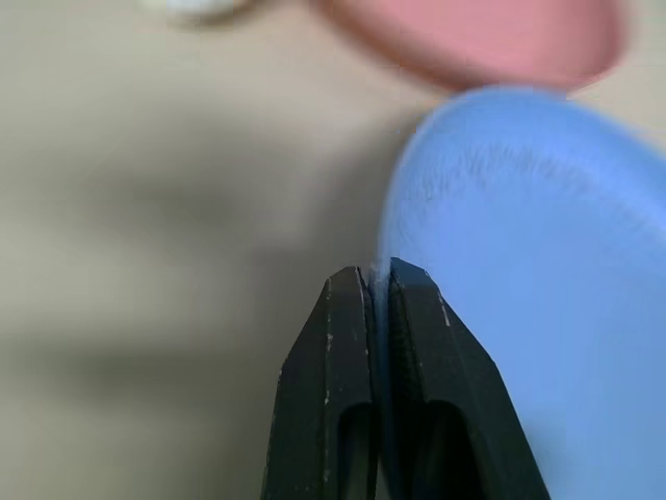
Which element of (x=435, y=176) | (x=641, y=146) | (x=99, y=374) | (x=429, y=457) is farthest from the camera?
(x=641, y=146)

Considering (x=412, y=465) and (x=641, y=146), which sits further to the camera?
(x=641, y=146)

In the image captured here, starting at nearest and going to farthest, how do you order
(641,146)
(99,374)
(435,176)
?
(99,374) → (435,176) → (641,146)

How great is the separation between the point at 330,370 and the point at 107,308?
2.93 inches

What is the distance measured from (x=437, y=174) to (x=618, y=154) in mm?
94

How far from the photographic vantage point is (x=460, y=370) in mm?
64

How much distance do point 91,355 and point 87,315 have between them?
0.035 feet

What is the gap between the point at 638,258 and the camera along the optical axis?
175 millimetres

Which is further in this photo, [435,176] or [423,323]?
[435,176]

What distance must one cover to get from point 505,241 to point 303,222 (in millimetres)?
70

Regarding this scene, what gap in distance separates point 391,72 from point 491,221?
8.8 centimetres

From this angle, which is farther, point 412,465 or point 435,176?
point 435,176

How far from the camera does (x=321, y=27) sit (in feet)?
0.61

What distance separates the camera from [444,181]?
0.452 feet

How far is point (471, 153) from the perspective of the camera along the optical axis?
0.481 ft

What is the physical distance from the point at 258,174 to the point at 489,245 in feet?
0.27

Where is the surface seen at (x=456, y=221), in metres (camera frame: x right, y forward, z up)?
(0.042, 0.136, 0.009)

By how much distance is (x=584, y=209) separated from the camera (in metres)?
0.17

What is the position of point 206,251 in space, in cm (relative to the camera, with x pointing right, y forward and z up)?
(-3.7, 12.4, -0.1)

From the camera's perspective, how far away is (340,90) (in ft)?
0.57

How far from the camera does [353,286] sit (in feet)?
0.26

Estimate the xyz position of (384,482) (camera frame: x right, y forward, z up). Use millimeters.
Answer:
(10, 72, -41)

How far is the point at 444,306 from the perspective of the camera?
74mm
